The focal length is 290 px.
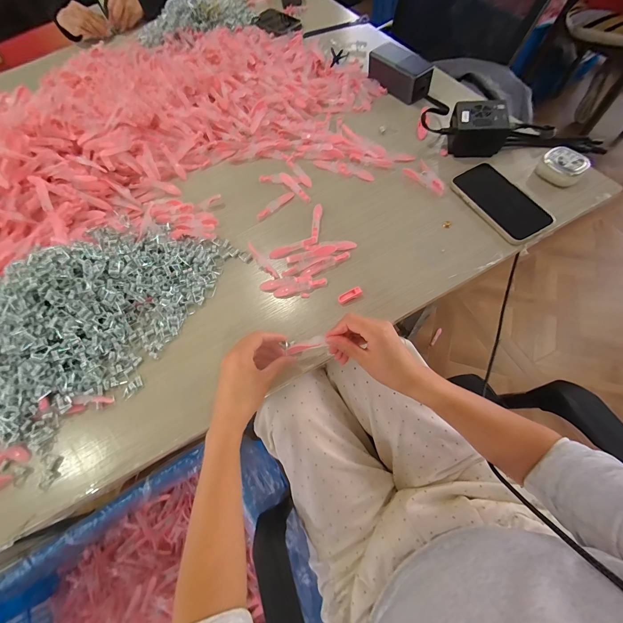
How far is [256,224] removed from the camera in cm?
48.3

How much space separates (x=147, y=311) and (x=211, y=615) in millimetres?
363

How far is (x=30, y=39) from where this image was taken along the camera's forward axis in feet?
4.025

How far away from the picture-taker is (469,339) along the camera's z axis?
1.083 meters

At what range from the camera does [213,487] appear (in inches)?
11.66

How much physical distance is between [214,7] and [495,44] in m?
1.404

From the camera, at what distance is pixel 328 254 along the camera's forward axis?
16.95 inches

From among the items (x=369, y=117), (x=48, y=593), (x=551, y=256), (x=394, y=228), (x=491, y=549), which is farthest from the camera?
(x=551, y=256)

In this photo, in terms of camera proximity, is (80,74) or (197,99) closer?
(197,99)

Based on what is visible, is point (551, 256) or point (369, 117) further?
point (551, 256)

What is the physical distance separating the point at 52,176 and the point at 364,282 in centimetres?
57.1

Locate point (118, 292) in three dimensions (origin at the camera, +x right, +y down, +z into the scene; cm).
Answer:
(-28.6, -2.9, 42.6)

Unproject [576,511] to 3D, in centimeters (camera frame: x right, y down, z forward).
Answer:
(24.0, 18.1, 26.2)

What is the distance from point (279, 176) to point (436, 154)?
274mm

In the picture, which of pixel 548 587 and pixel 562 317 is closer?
pixel 548 587

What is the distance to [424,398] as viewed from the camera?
0.333 meters

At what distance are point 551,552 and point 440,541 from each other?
17.9 centimetres

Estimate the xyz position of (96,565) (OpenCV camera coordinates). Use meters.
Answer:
(-0.554, 0.653, 0.743)

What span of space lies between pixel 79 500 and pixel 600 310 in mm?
1566

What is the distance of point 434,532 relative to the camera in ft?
1.188

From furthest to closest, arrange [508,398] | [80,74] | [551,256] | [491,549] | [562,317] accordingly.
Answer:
[551,256] → [562,317] → [80,74] → [508,398] → [491,549]

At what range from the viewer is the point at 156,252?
454mm

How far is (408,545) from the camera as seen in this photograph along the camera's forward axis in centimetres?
36.1
